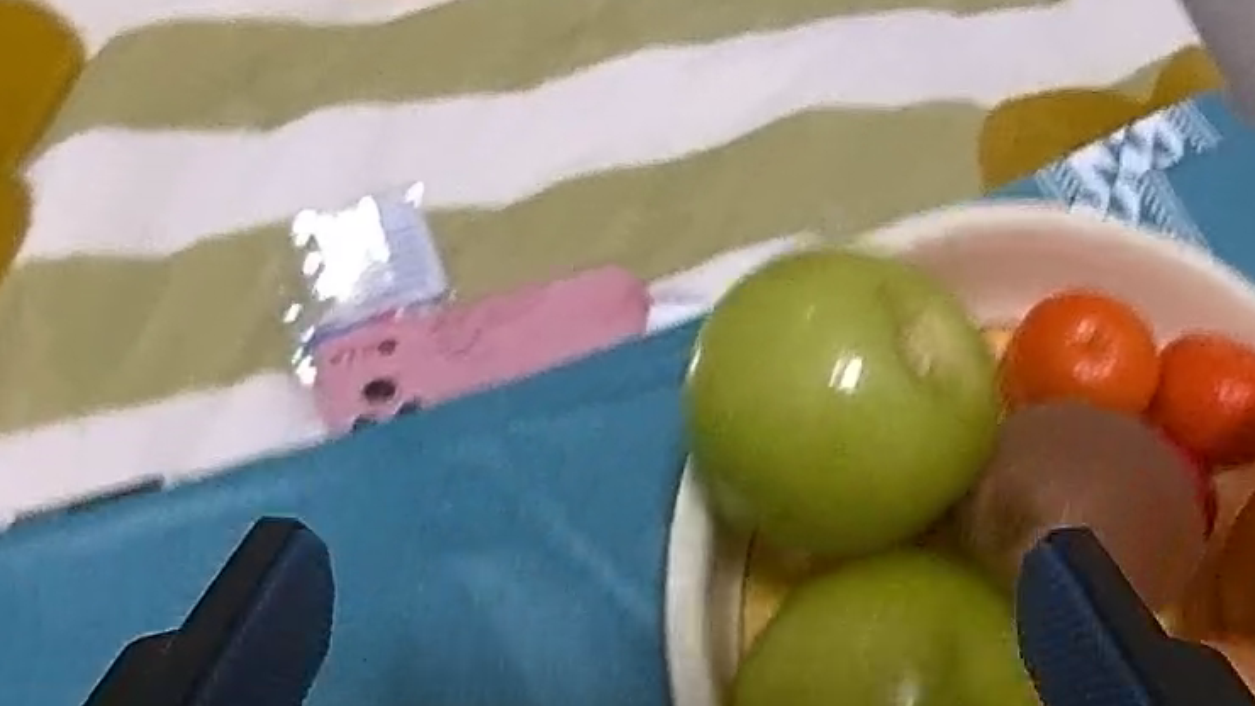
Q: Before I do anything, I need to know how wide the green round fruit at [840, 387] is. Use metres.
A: 0.05
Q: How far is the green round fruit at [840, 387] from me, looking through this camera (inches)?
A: 6
